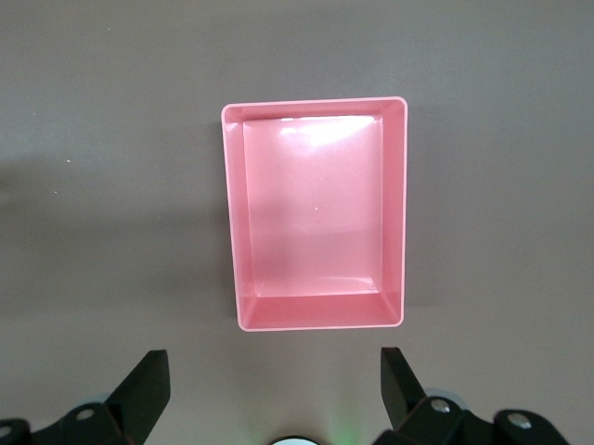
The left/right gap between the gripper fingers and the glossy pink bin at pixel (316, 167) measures 43 mm to the right.
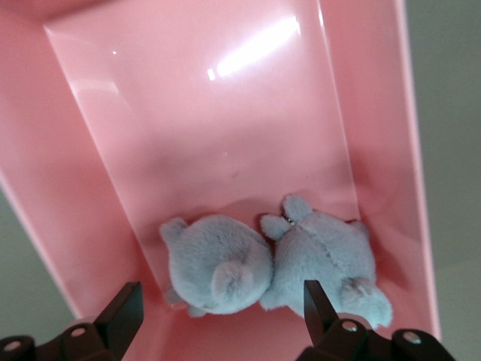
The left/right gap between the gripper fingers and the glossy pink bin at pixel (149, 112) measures 70 mm to the left.
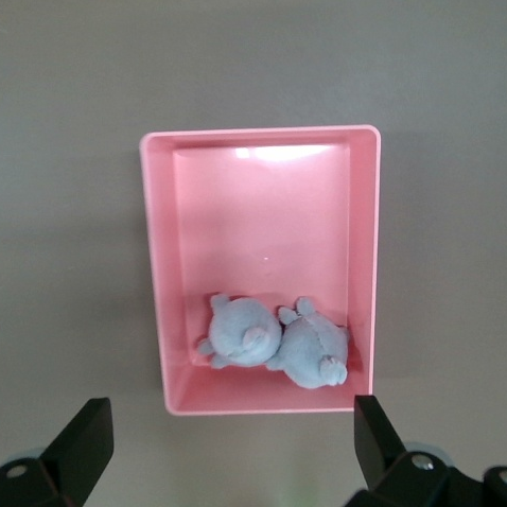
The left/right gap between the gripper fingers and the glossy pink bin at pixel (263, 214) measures 19 mm to the right.
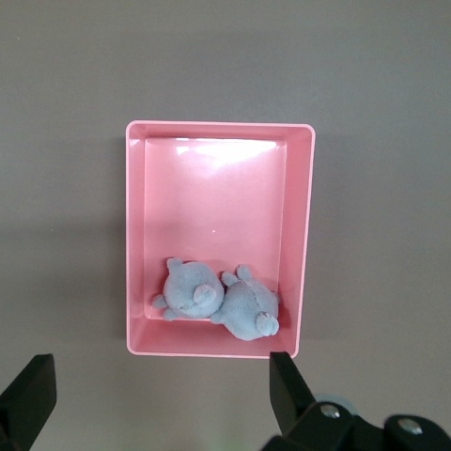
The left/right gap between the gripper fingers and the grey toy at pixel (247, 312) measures 103 mm to the right.
